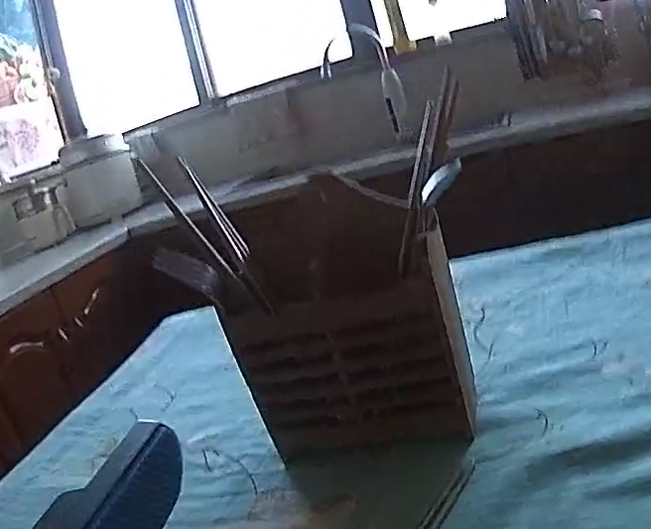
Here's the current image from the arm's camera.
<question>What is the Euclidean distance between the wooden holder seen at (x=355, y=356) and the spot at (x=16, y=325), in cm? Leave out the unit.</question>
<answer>113.2</answer>
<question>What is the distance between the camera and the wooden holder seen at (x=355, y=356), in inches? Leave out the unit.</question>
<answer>15.0</answer>
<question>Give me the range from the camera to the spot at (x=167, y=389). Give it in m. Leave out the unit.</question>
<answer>0.613</answer>
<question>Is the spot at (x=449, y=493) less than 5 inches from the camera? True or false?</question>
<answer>false</answer>
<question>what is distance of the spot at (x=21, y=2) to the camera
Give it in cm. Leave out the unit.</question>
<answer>220.6</answer>
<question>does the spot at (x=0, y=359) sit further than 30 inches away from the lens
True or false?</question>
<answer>true</answer>
